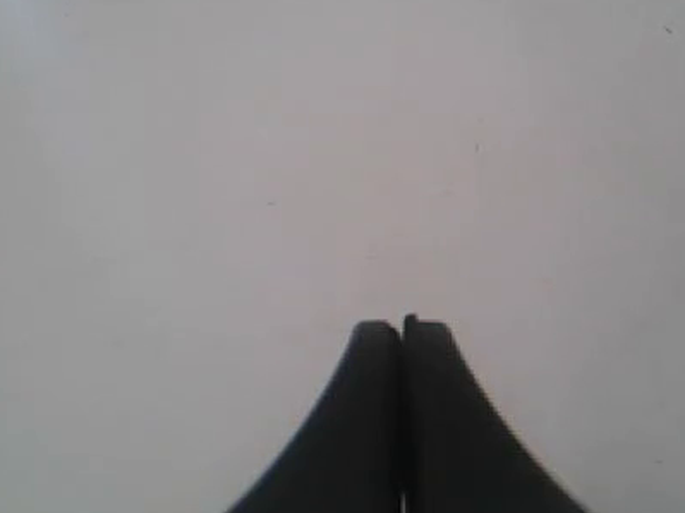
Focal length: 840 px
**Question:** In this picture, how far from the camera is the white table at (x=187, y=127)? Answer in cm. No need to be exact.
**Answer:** 36 centimetres.

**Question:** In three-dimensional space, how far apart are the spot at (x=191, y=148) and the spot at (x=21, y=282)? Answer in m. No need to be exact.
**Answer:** It comes to 0.08 metres.

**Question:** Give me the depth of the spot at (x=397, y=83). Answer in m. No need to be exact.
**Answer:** 0.37 metres.

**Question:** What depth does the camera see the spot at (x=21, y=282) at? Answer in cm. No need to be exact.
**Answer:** Close to 31 centimetres.

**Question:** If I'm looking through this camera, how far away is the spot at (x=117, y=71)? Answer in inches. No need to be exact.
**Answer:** About 16 inches from the camera.

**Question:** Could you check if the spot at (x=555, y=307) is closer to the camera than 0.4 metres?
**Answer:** yep

